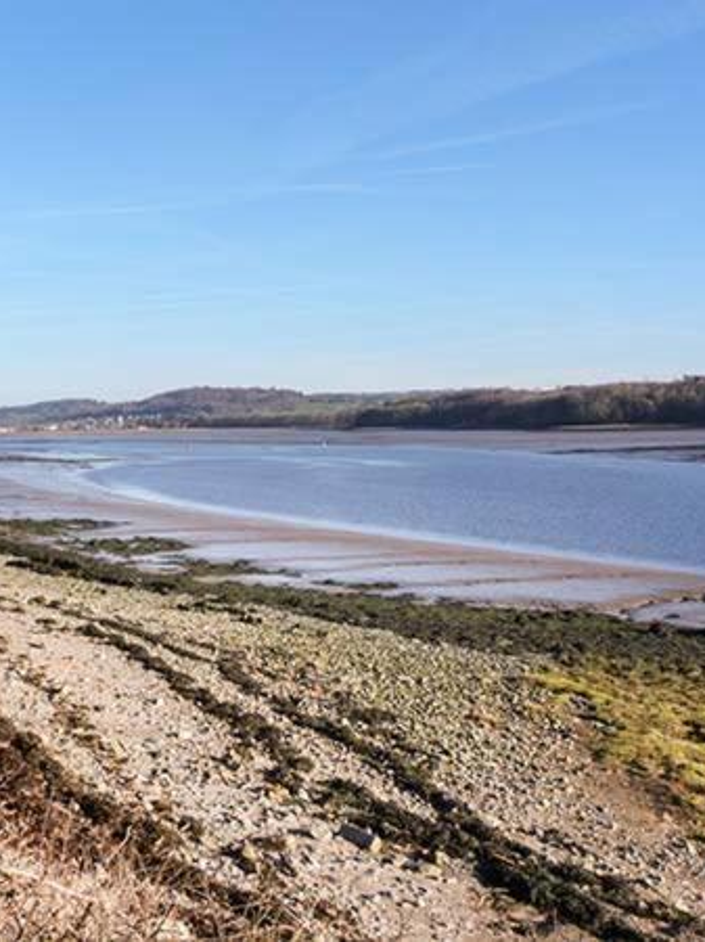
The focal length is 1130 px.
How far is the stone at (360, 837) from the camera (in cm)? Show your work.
Opposite edges: (340, 825), (380, 849)
Actual span ≈ 37.9 cm
Apparent span = sqrt((380 - 340)^2 + (849 - 825)^2) = 47 px
Depth = focal length * actual span / apparent span = 1130 * 37.9 / 47 = 911.2 cm
